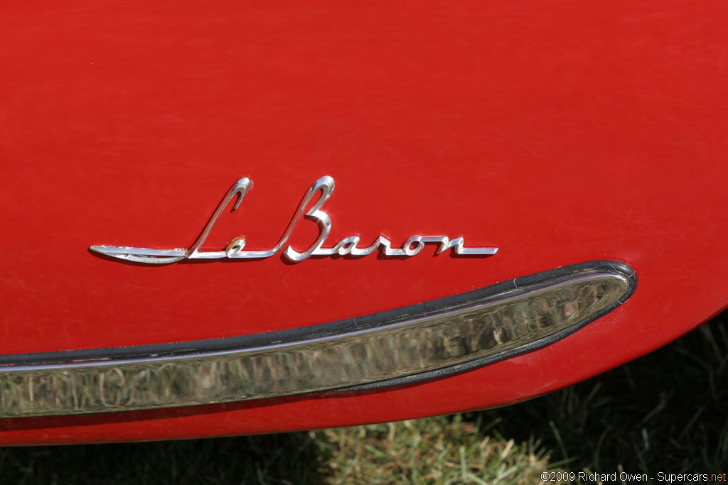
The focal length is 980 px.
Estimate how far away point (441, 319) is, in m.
0.518
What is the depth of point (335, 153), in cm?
49.2
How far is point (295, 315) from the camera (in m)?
0.522
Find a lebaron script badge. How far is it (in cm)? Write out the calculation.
Location: (290, 251)
Endpoints: (89, 248), (496, 248)
Apparent size = 496 - 89 = 407 px
Actual size ~ 21.0 cm
Distance = focal length * actual size / apparent size = 980 * 21.0 / 407 = 50.6 cm
